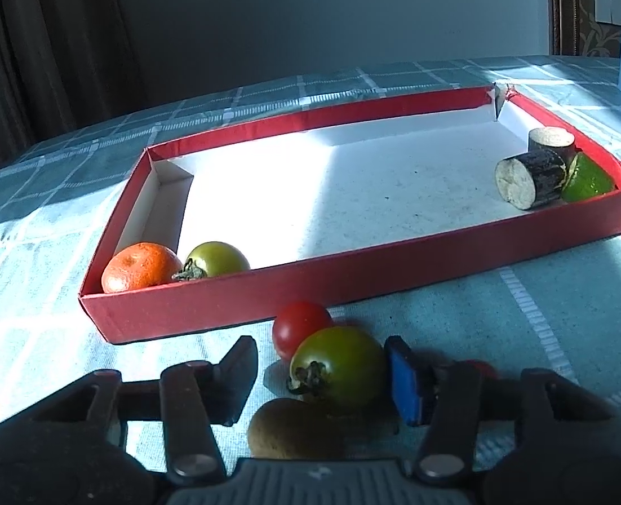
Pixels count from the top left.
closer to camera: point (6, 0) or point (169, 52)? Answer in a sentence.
The nearer one is point (6, 0).

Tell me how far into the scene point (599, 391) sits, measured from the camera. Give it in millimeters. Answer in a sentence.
I'd estimate 133 millimeters.

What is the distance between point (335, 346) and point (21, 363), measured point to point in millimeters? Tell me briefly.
Approximately 180 millimeters.

